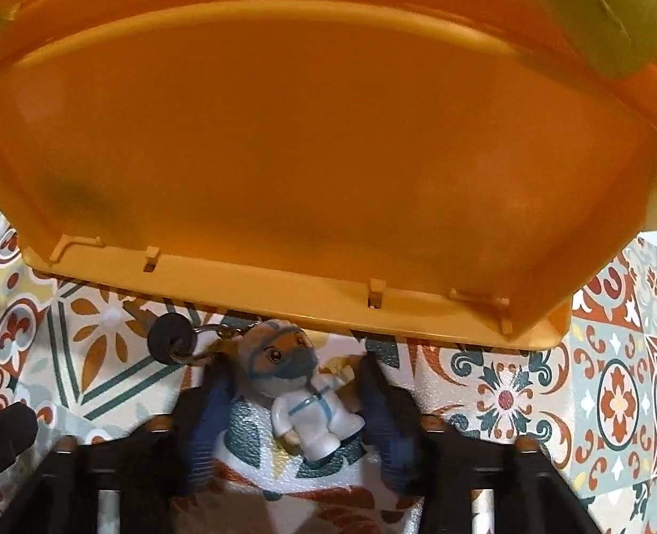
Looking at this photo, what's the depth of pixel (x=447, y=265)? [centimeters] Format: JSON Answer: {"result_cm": 11.0}
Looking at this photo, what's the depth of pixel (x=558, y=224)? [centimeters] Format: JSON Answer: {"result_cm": 7.8}
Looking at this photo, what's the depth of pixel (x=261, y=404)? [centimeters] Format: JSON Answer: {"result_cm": 11.7}
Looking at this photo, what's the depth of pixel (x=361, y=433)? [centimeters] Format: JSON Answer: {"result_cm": 11.3}
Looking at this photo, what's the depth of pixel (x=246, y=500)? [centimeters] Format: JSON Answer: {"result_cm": 9.6}
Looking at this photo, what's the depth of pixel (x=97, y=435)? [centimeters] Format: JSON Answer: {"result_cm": 9.9}
